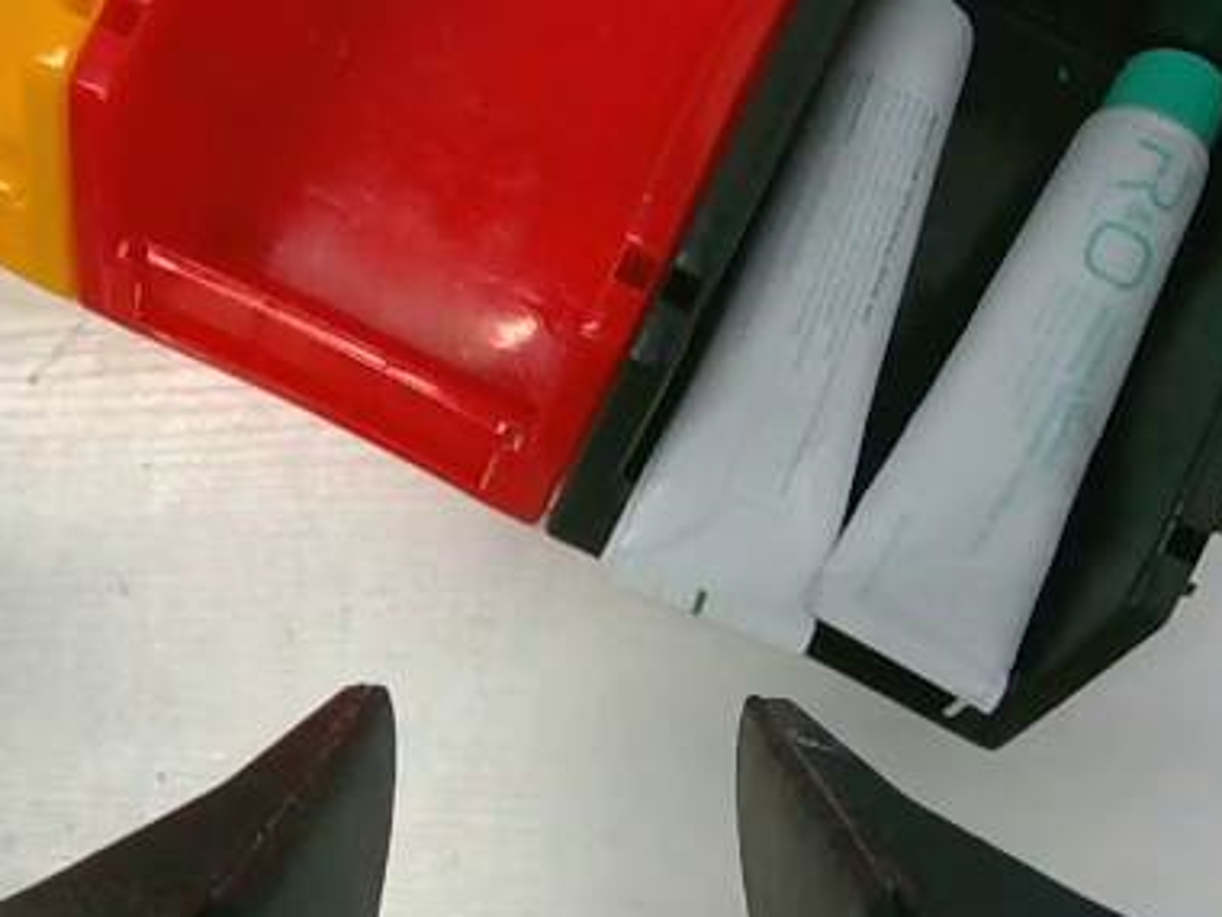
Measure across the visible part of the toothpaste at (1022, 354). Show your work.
Physical size ≈ 15.7 cm
Opposite edges: (901, 661), (1139, 60)
Size in pixels = √((1139 - 901)² + (661 - 60)²) = 646 px
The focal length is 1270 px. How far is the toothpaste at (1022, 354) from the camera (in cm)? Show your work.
Depth = focal length × physical size / size in pixels = 1270 × 15.7 / 646 = 30.9 cm
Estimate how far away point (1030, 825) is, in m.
0.336
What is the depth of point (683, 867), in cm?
33.6
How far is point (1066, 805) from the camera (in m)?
0.336
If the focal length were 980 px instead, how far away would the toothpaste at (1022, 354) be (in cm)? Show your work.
Depth = focal length × physical size / size in pixels = 980 × 15.7 / 646 = 23.8 cm
